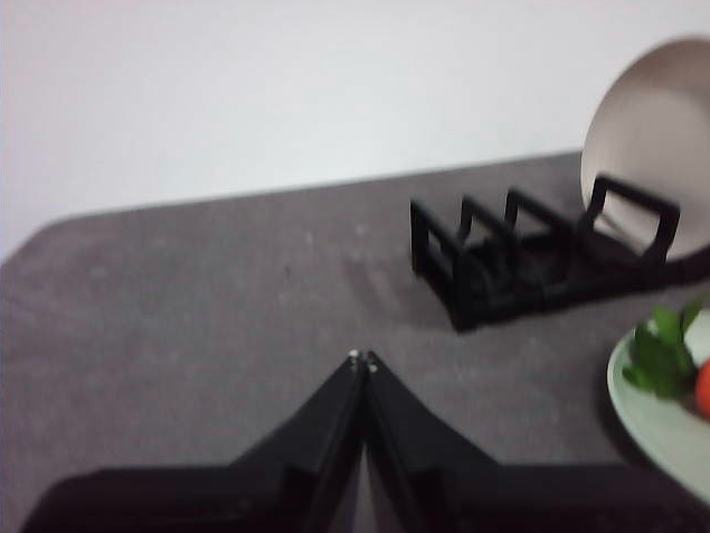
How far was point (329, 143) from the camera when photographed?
0.765 metres

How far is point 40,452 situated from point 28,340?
15.6 cm

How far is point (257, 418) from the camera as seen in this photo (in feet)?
1.150

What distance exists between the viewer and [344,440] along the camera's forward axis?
3.89 inches

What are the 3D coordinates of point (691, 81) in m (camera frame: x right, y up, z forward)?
(0.297, 0.164, 0.444)

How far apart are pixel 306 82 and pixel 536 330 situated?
488 mm

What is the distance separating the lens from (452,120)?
78.9 centimetres

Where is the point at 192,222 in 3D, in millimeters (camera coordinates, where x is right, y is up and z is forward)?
(-217, 59, 684)

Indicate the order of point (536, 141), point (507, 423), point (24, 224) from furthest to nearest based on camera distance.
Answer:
point (536, 141) > point (24, 224) > point (507, 423)

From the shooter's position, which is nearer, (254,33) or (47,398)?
(47,398)

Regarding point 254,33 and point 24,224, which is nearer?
point 254,33

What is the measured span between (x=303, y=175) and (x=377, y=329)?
40.8cm

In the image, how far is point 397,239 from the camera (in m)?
0.587

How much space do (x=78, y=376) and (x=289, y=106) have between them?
46.7 cm

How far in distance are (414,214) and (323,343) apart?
15.9 centimetres

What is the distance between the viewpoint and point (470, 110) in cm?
78.8

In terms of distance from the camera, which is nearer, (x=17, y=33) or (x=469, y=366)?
(x=469, y=366)

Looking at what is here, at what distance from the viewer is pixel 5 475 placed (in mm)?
324

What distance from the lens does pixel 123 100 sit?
687 millimetres

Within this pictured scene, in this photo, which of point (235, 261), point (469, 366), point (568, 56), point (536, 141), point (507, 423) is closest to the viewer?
point (507, 423)

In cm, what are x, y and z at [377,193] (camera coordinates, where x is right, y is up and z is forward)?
(3.2, 10.6, 73.3)

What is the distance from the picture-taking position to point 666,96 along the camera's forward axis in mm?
472

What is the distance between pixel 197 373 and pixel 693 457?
1.106 ft
